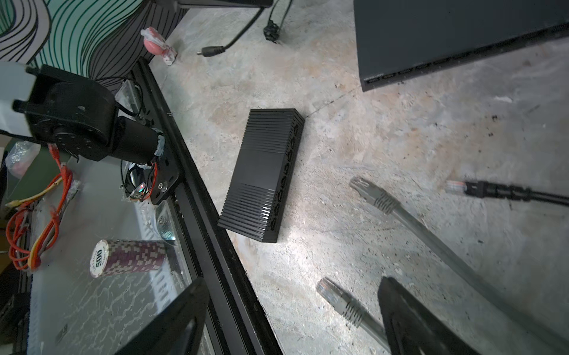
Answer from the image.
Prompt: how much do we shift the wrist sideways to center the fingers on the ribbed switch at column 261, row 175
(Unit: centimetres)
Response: Left: 3.1 cm

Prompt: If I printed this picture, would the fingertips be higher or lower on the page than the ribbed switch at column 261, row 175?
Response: Lower

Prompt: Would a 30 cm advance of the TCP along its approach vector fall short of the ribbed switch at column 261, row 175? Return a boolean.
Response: False

